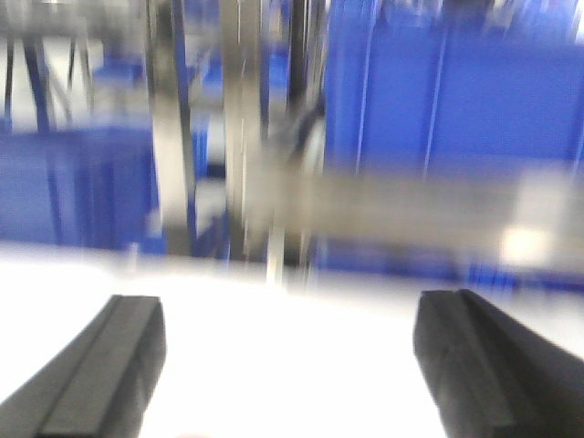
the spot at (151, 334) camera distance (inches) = 4.0
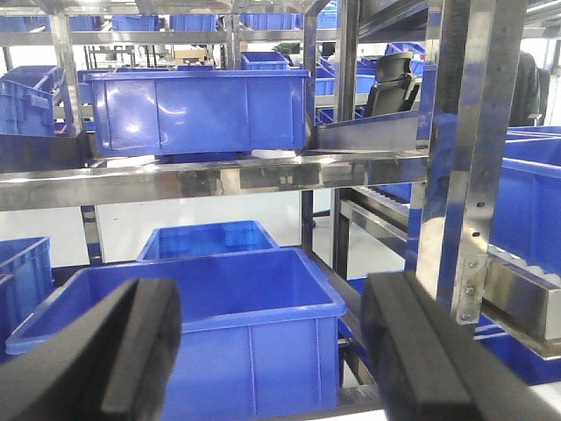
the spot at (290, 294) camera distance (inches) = 37.1
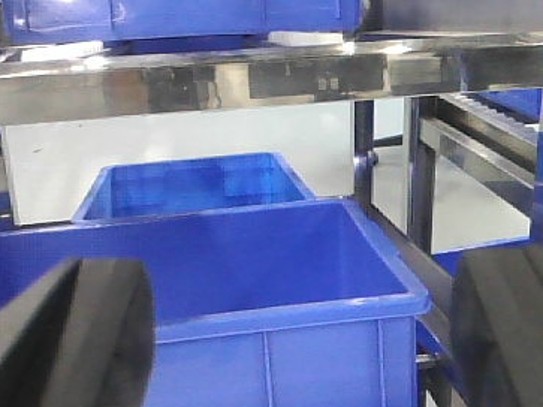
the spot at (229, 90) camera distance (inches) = 20.9
